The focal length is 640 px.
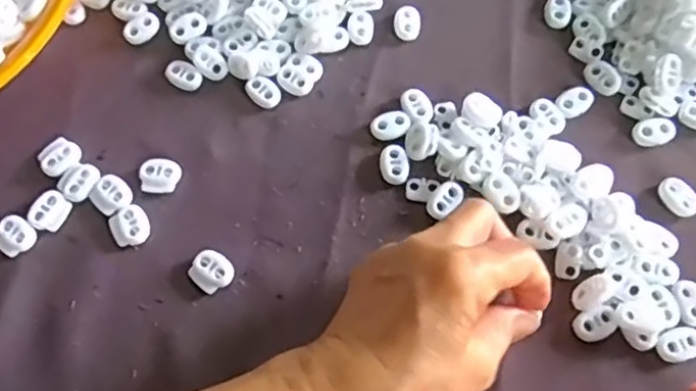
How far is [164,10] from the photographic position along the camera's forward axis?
0.393m

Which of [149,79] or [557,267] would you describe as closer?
[557,267]

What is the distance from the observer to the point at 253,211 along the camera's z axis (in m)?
0.344

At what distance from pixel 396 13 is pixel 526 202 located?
0.141 m

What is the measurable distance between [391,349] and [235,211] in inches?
5.38

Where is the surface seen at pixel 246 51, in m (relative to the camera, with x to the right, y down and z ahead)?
(-0.060, -0.085, 0.377)

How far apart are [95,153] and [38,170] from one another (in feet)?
0.104

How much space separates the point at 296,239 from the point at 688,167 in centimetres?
21.6

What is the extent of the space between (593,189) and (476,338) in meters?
0.120

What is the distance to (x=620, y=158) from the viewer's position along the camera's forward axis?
35.2 cm

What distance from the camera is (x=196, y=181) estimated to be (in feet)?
1.152

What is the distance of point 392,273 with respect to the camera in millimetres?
262

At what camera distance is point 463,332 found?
9.78 inches

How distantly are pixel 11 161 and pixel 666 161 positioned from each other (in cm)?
36.4

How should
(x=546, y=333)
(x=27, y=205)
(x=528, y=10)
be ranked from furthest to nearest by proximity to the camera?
(x=528, y=10) → (x=27, y=205) → (x=546, y=333)

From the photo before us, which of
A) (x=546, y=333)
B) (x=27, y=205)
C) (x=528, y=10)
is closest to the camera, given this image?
(x=546, y=333)

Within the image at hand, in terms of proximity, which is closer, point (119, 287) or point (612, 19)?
point (119, 287)

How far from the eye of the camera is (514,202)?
1.086 ft

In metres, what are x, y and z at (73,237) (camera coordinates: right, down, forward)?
(-0.146, 0.022, 0.341)

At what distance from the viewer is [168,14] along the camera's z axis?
389mm

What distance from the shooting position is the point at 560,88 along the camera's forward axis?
367 mm

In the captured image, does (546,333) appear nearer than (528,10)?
Yes

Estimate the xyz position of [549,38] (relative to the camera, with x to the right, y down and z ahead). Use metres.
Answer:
(0.121, -0.094, 0.382)
